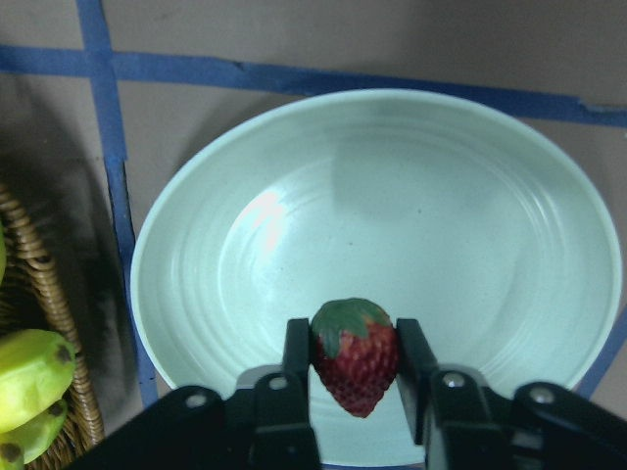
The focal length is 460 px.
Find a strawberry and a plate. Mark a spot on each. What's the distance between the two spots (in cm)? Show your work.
Strawberry: at (356, 357), depth ~ 13.5 cm
Plate: at (418, 203), depth ~ 18.2 cm
Difference in the image plane ~ 5.6 cm
Depth difference = 18.2 - 13.5 = 4.7 cm
Total distance = sqrt(difference in the image plane**2 + depth difference**2) = sqrt(5.6**2 + 4.7**2) = 7.3 cm
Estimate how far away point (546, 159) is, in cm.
15.5
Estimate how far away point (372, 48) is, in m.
0.158
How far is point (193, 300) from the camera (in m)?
0.202
